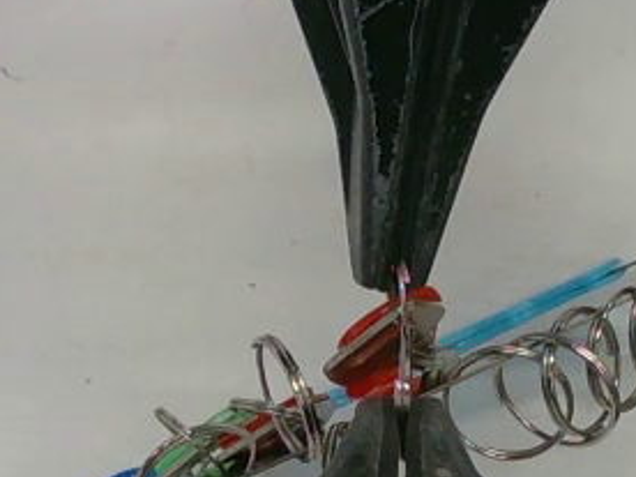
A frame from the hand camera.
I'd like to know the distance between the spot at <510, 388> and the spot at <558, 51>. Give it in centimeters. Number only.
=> 15
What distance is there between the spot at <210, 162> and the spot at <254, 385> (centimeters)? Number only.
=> 10
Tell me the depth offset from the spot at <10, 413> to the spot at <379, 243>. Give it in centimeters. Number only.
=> -15
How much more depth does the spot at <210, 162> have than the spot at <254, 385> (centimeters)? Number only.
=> 7
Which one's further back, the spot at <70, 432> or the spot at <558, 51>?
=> spot at <558, 51>
